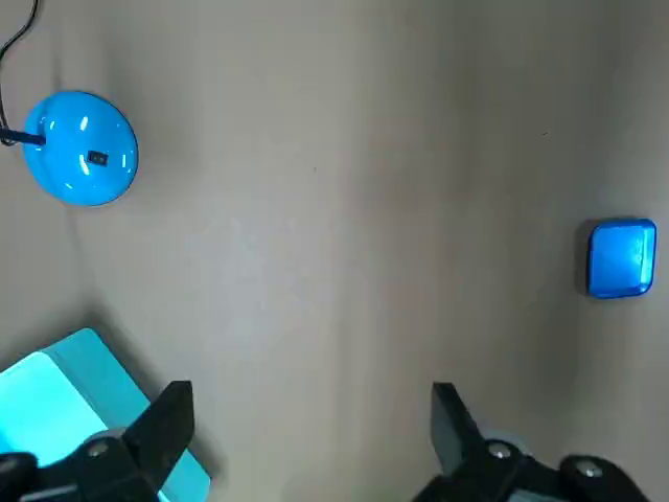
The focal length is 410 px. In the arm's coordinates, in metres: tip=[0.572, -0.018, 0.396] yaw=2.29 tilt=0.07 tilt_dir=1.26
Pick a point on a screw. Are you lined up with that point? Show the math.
Screw: at (586, 468)
Spot straight below the gripper: (324, 239)
Error right in the image ≈ 0.062 m
Error up in the image ≈ 0.016 m (measured in the arm's xy plane; from this camera angle, the point appears below the landing spot)
Image right, in the arm's axes = (cos(yaw), sin(yaw)) = (cos(2.29), sin(2.29)) = (-0.659, 0.752)
Image up, in the arm's axes = (-sin(yaw), cos(yaw)) = (-0.752, -0.659)
Move = error right × image right + error up × image up = 0.062 × (-0.659, 0.752) + 0.016 × (-0.752, -0.659) = (-0.053, 0.036) m
New position = tip + move = (0.572, -0.018) + (-0.053, 0.036) = (0.519, 0.018) m
Length of the move = √((-0.053)² + 0.036²) = 0.064 m
Lined up (within 0.02 m)? 0.064 ≥ 0.02, so no
